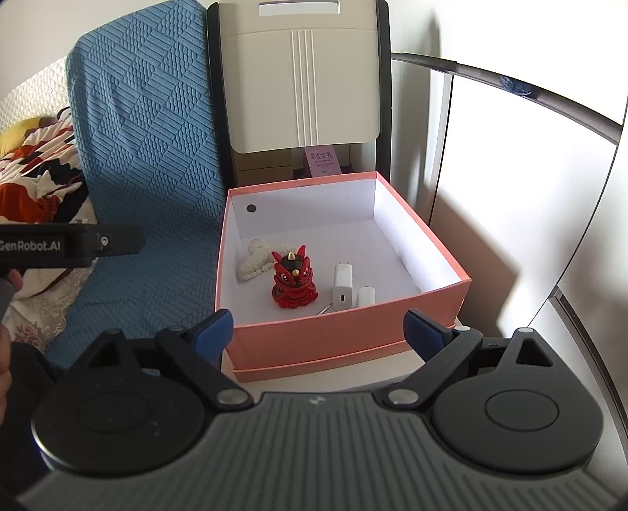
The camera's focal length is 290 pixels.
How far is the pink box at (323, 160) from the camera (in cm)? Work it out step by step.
Actual span ≈ 17.4 cm
Opposite edges: (303, 162), (336, 159)
Span in pixels = √((336 - 303)² + (162 - 159)²) = 33 px
Distance from the camera = focal length · actual span / span in pixels = 290 · 17.4 / 33 = 152.9 cm
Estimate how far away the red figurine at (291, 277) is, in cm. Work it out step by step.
Actual span ≈ 5.7 cm
Opposite edges: (275, 281), (312, 273)
Span in pixels = √((312 - 275)² + (281 - 273)²) = 38 px
Distance from the camera = focal length · actual span / span in pixels = 290 · 5.7 / 38 = 43.5 cm
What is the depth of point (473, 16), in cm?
33.5
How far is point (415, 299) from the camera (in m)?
0.298
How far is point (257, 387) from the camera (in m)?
0.326
